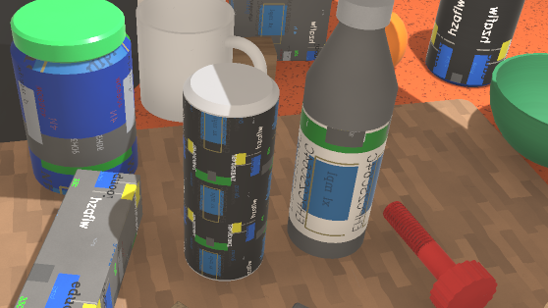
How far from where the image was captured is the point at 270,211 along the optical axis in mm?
485

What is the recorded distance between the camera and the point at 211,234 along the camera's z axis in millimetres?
398

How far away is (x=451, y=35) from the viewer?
633 millimetres

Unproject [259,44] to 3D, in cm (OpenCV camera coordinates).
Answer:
(-1.4, -10.3, 63.6)

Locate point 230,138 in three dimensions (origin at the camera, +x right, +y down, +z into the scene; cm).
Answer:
(-2.3, -0.8, 35.5)

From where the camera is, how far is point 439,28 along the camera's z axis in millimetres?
645

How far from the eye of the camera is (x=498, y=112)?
0.538m

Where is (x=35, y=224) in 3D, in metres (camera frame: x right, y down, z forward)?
(-0.164, 0.048, 0.455)

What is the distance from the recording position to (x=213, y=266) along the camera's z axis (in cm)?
41.4

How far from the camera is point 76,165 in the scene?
45.5cm

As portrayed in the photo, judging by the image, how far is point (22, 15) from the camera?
429mm

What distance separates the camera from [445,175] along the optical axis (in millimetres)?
536
